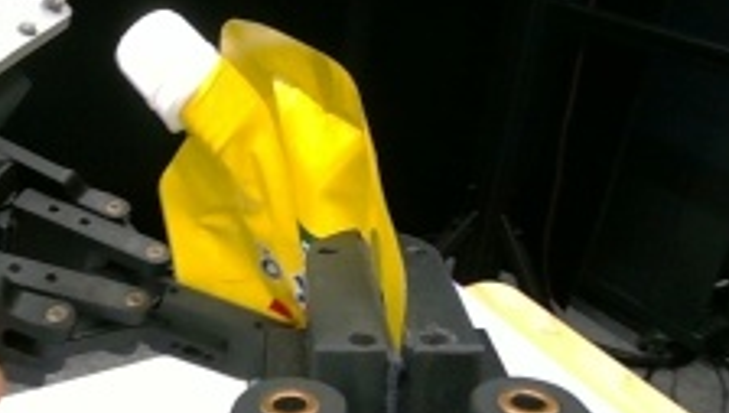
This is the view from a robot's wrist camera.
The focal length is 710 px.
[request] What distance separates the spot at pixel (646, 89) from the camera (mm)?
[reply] I'd say 1511 millimetres.
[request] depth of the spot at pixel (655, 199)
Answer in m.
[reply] Around 1.57 metres.
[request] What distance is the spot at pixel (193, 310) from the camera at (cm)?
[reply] Looks like 20 centimetres.
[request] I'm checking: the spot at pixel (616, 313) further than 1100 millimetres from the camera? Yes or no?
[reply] yes
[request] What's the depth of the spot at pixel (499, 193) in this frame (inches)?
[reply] Close to 60 inches.
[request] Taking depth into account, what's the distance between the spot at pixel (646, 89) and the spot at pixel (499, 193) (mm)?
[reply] Around 363 millimetres, point to point.
